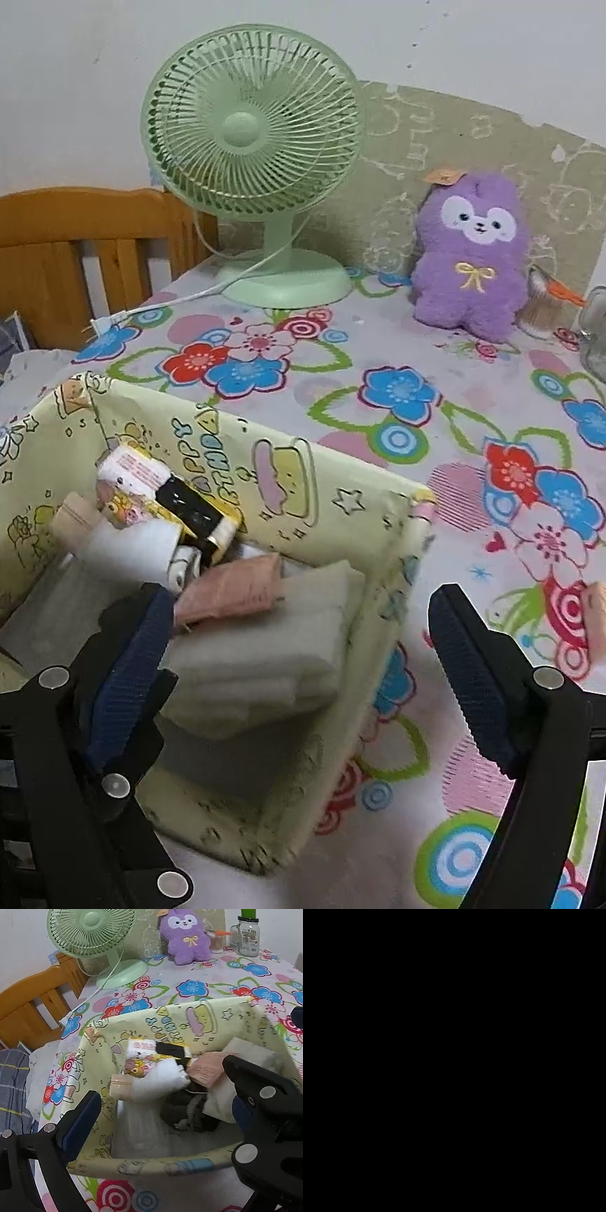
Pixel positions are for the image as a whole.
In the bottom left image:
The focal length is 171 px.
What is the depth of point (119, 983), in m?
0.45
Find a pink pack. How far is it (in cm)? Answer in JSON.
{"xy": [205, 1070], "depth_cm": 15.8}
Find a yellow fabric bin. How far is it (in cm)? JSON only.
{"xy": [191, 1017], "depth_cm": 18.3}
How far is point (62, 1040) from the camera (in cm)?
33.8
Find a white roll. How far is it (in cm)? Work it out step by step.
Pixel: (163, 1081)
Edge pixels: (131, 1091), (183, 1069)
Span in the image = √((183 − 131)² + (1091 − 1069)²) = 56 px
True span ≈ 6.2 cm
Depth = focal length × true span ÷ span in the image = 171 × 6.2 ÷ 56 = 18.9 cm
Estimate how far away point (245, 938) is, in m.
0.43
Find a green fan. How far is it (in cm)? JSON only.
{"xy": [91, 920], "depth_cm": 26.6}
